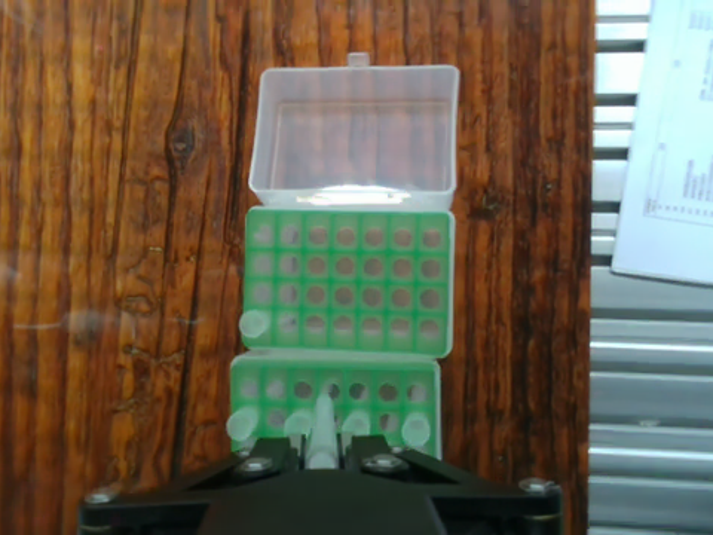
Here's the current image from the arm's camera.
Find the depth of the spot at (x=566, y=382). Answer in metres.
0.511 metres
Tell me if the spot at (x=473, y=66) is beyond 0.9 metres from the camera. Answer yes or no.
No
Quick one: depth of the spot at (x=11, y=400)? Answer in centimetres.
55.9 centimetres
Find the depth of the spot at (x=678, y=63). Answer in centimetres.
49.9 centimetres
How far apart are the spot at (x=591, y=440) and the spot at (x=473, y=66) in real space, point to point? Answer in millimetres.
295 millimetres
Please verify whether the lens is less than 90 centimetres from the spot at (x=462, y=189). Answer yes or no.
Yes
